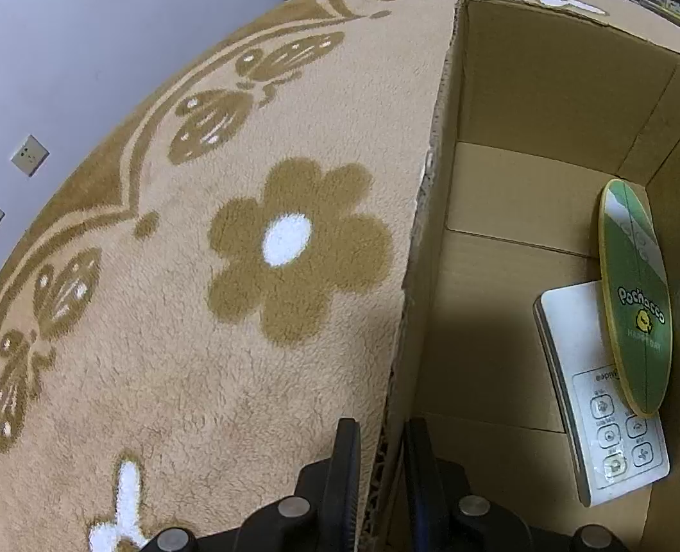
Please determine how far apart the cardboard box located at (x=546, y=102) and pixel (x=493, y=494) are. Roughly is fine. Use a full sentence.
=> The cardboard box located at (x=546, y=102) and pixel (x=493, y=494) are 0.20 meters apart.
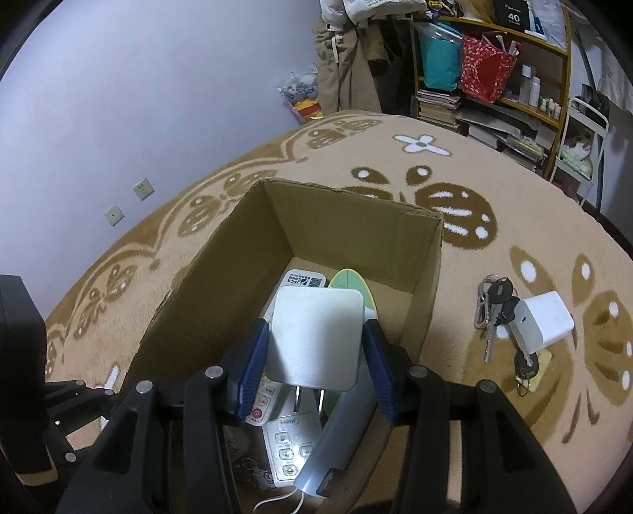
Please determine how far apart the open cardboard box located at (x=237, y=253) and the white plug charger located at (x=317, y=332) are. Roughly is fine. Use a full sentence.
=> The open cardboard box located at (x=237, y=253) and the white plug charger located at (x=317, y=332) are 0.10 meters apart.
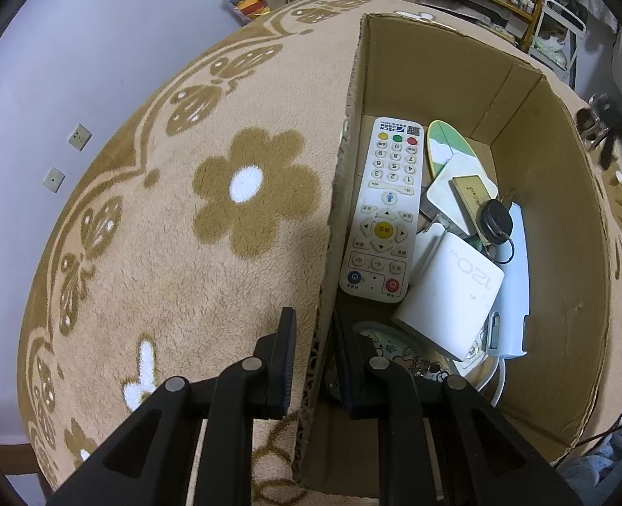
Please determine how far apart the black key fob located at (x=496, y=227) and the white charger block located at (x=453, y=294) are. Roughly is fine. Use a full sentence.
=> The black key fob located at (x=496, y=227) and the white charger block located at (x=453, y=294) are 0.05 meters apart.
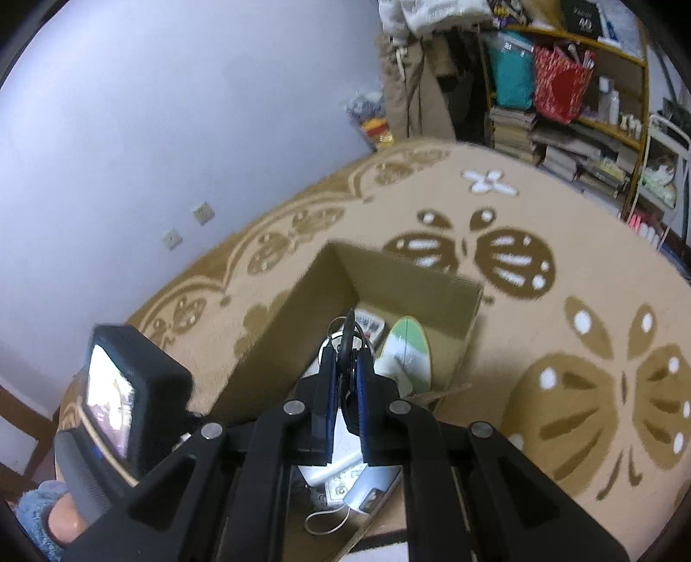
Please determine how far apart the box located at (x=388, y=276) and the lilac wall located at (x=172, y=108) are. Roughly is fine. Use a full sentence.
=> The box located at (x=388, y=276) and the lilac wall located at (x=172, y=108) are 1.16 meters apart.
